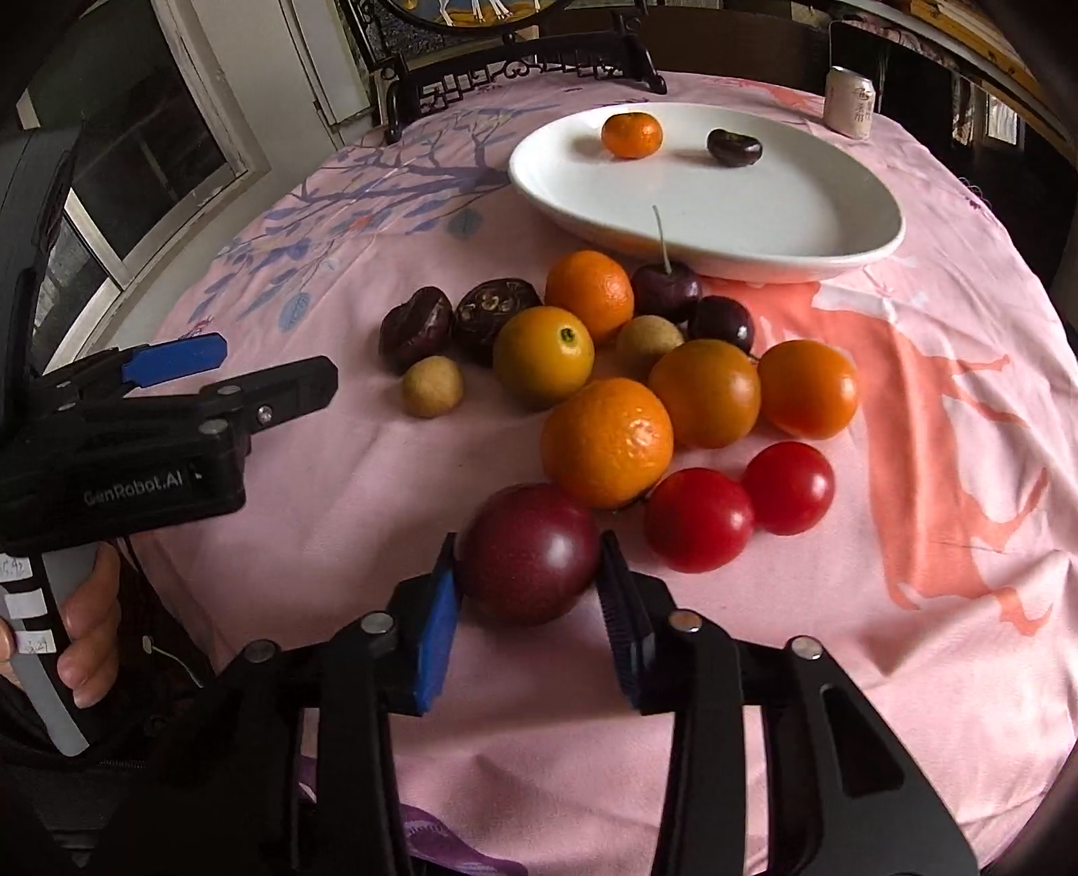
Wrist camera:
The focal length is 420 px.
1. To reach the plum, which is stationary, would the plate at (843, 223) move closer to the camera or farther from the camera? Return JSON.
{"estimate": "closer"}
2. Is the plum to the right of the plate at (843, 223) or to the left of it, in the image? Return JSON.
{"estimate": "left"}
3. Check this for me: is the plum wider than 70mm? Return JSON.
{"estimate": false}
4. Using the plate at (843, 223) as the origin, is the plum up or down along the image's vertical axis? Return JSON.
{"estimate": "down"}
